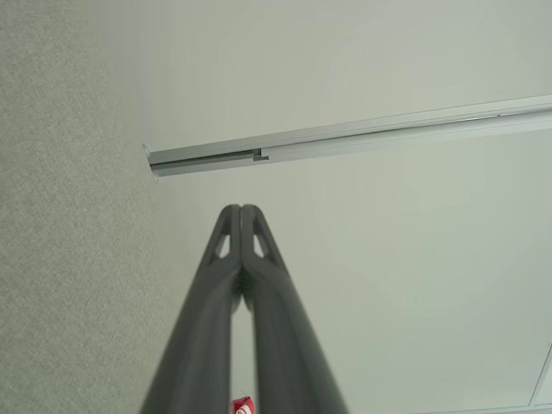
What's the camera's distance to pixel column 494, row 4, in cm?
58.1 centimetres
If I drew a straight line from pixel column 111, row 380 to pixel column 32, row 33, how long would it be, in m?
0.269 metres
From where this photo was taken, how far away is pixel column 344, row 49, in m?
0.616 metres
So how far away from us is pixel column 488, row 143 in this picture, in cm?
70.9 centimetres
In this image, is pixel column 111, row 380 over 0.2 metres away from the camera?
Yes
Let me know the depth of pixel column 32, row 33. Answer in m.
0.210 metres
